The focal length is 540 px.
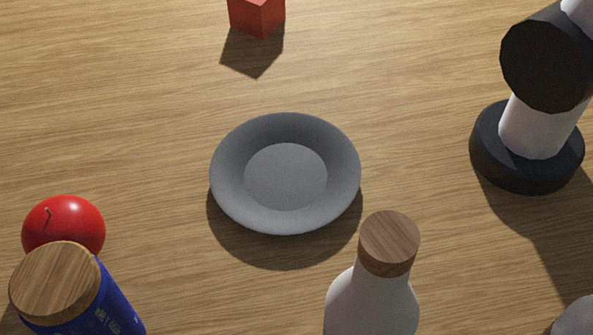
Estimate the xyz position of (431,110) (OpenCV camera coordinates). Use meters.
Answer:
(0.156, -0.066, 0.626)

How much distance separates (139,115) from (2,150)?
6.00 inches

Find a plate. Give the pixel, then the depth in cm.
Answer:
[284,173], 57.1 cm

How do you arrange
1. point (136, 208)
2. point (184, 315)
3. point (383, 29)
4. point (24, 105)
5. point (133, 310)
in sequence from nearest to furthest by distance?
point (133, 310)
point (184, 315)
point (136, 208)
point (24, 105)
point (383, 29)

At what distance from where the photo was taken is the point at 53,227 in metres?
0.47

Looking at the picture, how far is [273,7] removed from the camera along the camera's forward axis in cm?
68.9

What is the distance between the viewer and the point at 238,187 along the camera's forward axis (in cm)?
55.8

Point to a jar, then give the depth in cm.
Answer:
(71, 297), 34.9 cm

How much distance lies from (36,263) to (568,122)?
1.497ft

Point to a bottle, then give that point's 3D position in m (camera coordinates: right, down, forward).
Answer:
[376,285], at (0.042, 0.062, 0.282)

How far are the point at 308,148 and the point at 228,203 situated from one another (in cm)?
11.2

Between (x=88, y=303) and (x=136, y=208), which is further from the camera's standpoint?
(x=136, y=208)

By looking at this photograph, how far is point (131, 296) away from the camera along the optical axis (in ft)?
1.63

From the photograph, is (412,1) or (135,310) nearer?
(135,310)

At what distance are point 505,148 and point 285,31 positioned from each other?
0.32 m

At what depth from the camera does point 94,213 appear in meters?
0.49

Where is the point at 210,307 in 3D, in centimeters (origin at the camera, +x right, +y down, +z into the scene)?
(-7.8, 12.6, 48.9)

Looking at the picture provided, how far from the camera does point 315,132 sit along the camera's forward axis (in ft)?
1.95

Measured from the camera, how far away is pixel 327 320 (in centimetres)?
33.8

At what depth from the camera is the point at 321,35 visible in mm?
708
